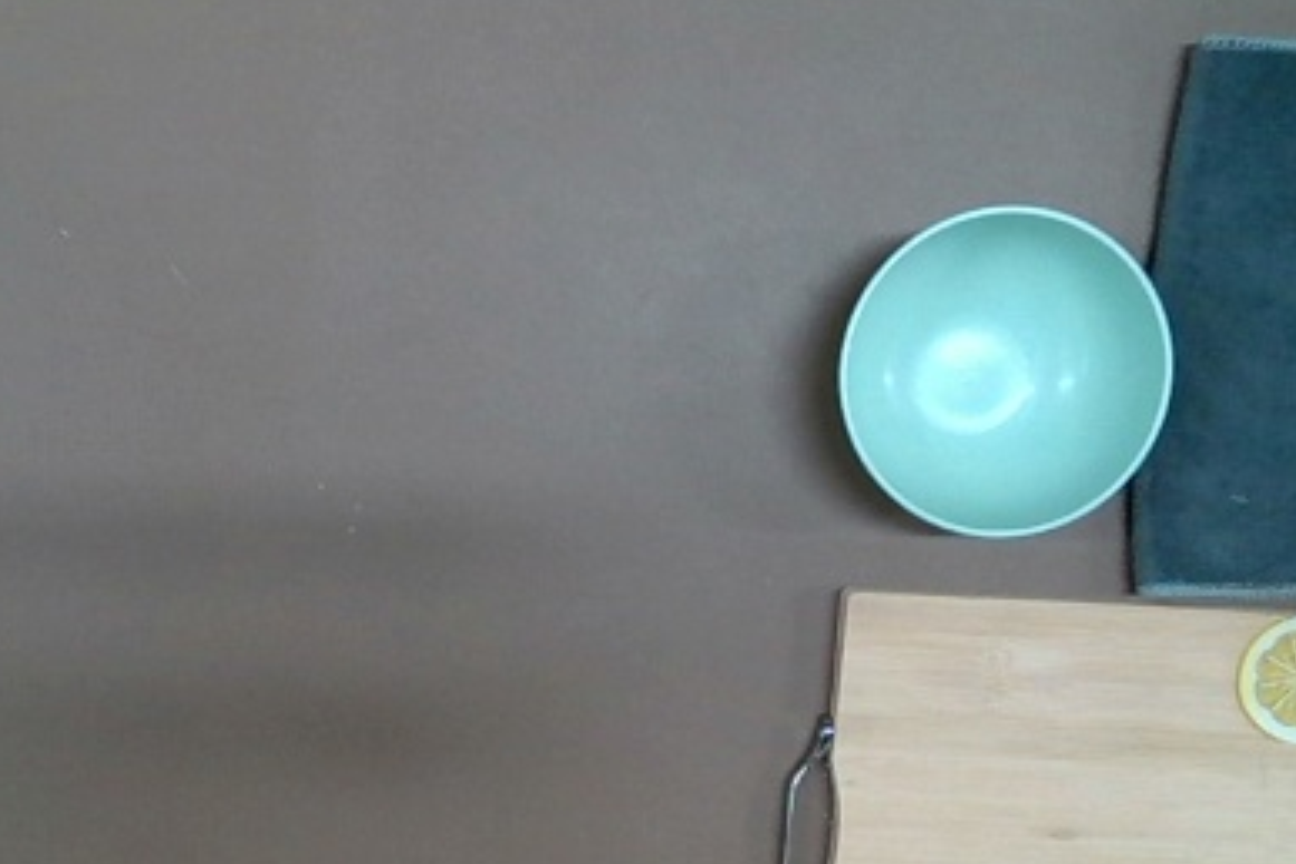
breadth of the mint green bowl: 13.2 cm
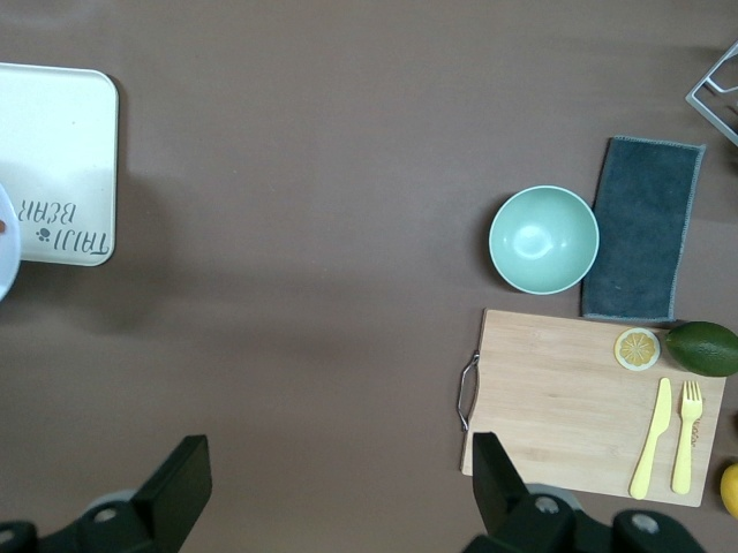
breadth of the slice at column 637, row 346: 5.9 cm
